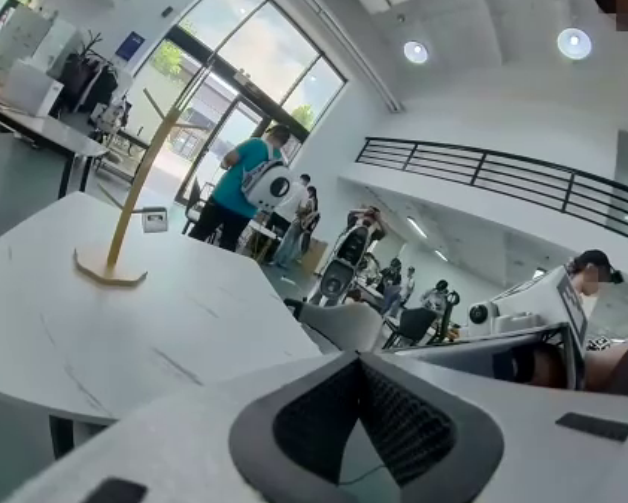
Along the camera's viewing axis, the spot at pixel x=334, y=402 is 8.5 cm out.
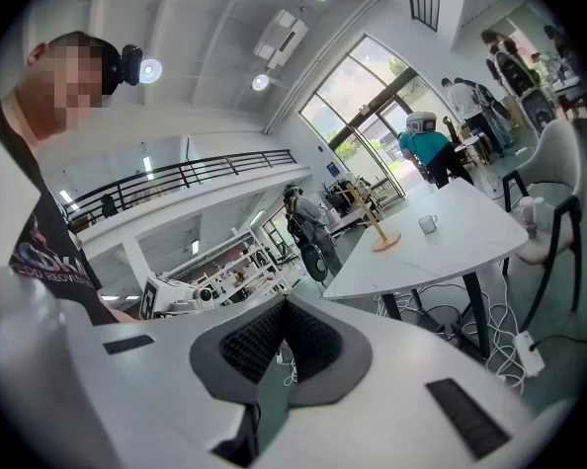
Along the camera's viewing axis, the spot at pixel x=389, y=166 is 373.1 cm out.
